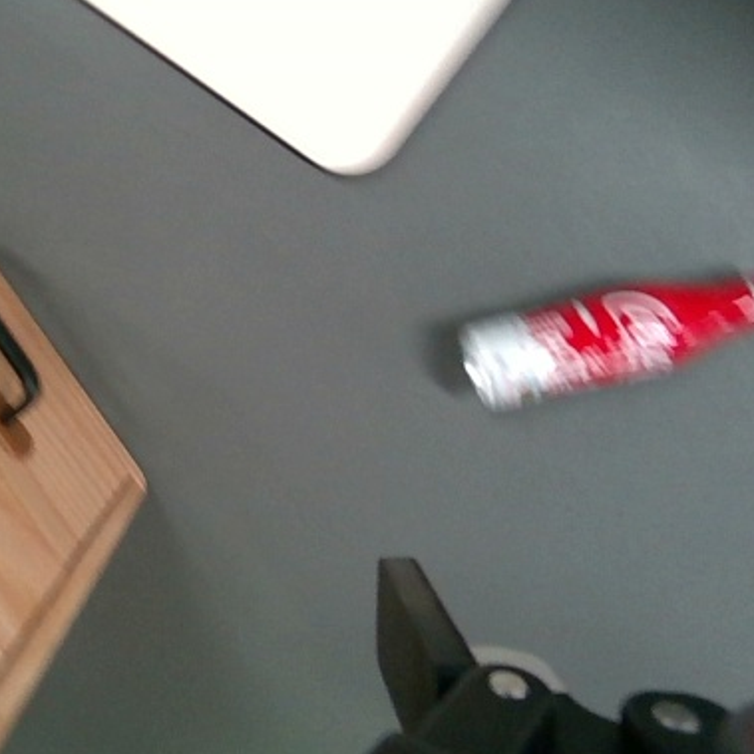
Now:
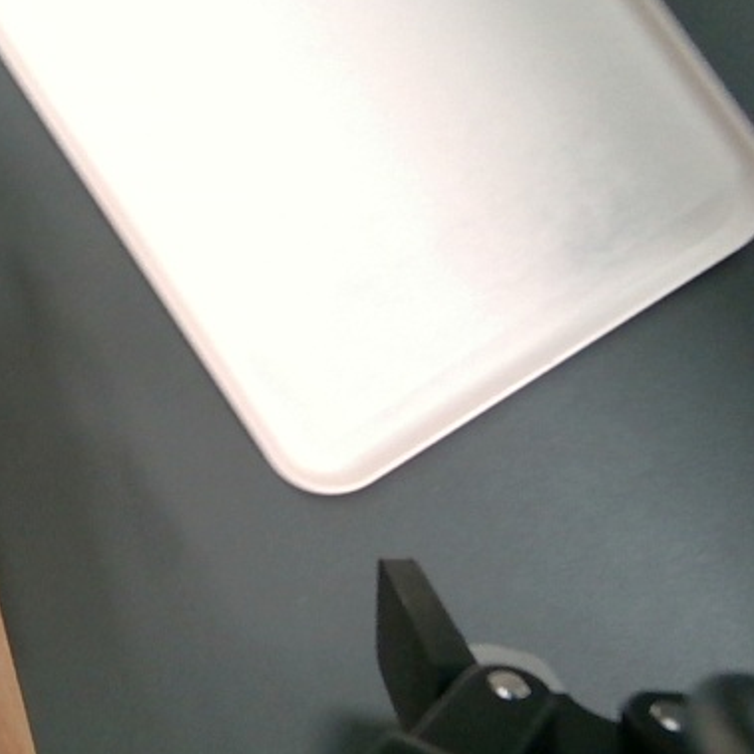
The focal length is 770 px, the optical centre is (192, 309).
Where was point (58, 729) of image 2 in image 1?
[236, 414]
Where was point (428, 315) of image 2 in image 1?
[394, 17]
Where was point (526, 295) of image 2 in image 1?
out of view
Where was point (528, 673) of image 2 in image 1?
on the gripper
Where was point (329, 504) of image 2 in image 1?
[370, 183]
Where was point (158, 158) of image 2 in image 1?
out of view
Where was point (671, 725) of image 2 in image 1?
on the gripper
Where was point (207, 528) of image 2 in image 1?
[290, 233]
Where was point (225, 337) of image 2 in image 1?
[254, 91]
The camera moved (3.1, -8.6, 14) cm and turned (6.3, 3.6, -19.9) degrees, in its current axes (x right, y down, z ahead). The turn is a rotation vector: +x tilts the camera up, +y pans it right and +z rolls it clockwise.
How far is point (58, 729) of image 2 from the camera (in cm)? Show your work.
Match in image 1: (236, 414)
Lens distortion: small
Corrected for the turn = (236, 414) rotated by (-6.3, -3.6, 19.9) degrees = (135, 501)
Shift in y = 501 - 729 = -228 px
Pixels from centre = 501 - 309 = 192 px
Depth = (focal length * move down - pixels from centre * move ahead) / shift = (770 * (-8.6) - 192 * 14) / (-228) = (-6622 - 2688) / (-228) = -9310 / (-228) = 40.8 cm
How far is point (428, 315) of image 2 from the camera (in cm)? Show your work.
Match in image 1: (394, 17)
Lens distortion: small
Corrected for the turn = (394, 17) rotated by (-6.3, -3.6, 19.9) degrees = (408, 186)
Shift in y = 186 - 315 = -129 px
Pixels from centre = 186 - 309 = -123 px
Depth = (focal length * move down - pixels from centre * move ahead) / shift = (770 * (-8.6) - (-123) * 14) / (-129) = (-6622 - (-1722)) / (-129) = -4900 / (-129) = 38.0 cm
